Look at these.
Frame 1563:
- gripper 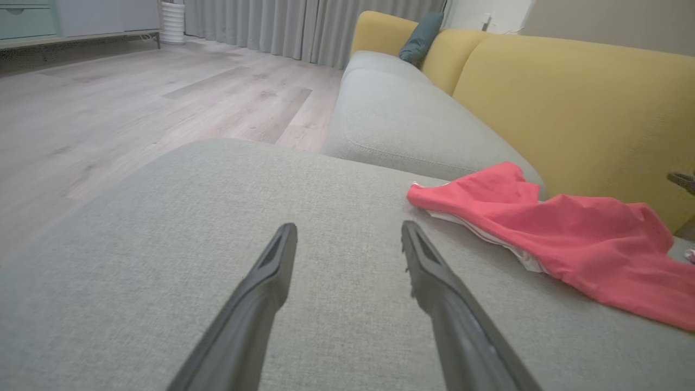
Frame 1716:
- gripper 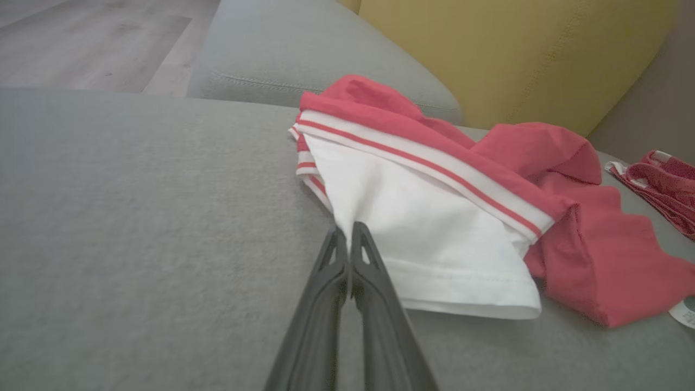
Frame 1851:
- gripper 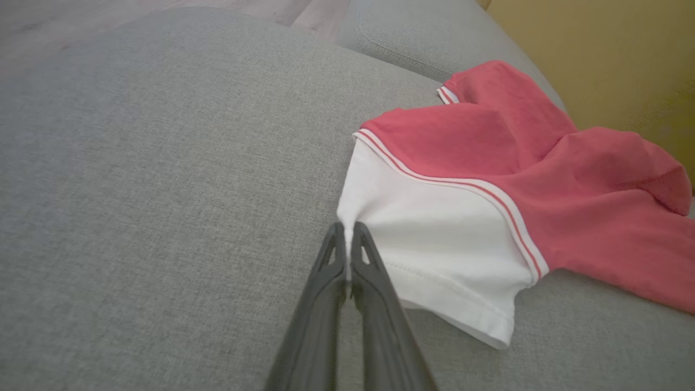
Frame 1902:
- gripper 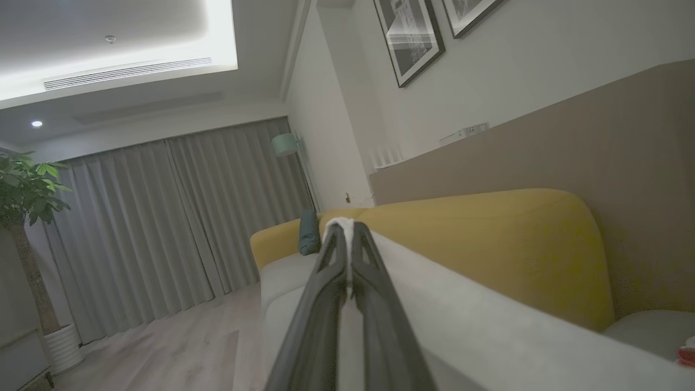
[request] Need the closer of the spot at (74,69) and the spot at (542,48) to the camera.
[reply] The spot at (542,48) is closer to the camera.
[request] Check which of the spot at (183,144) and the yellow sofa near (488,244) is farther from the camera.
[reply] It's the spot at (183,144).
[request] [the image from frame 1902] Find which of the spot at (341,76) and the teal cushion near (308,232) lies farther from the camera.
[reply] the teal cushion near (308,232)
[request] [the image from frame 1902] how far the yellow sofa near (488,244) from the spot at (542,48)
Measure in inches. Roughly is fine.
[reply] It comes to 31 inches.
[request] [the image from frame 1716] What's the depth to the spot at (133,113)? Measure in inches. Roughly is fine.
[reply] 9 inches or so.
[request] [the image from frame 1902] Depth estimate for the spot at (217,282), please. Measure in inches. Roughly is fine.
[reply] About 131 inches from the camera.
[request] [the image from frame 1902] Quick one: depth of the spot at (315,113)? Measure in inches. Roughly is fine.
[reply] Roughly 102 inches.
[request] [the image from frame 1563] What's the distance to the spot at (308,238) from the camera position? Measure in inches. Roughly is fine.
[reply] Its depth is about 10 inches.
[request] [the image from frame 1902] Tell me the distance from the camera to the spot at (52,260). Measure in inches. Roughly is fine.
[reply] Somewhere near 109 inches.
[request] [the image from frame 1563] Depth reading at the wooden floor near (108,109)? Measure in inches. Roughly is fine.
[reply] 47 inches, roughly.
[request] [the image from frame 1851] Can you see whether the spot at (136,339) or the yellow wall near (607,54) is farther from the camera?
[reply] The yellow wall near (607,54) is further.
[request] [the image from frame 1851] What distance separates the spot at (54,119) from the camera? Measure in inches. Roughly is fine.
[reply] Depth: 6 inches.
